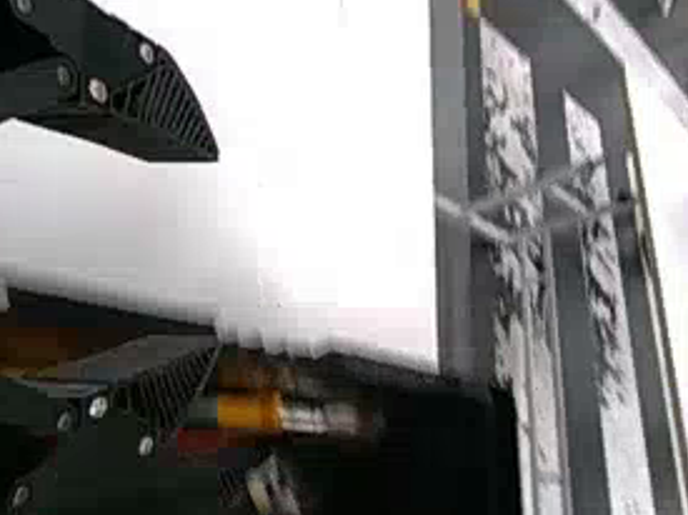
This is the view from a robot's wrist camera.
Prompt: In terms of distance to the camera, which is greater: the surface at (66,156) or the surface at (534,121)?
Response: the surface at (534,121)

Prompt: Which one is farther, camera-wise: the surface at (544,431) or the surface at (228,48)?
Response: the surface at (544,431)

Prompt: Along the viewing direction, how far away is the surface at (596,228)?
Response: roughly 103 inches

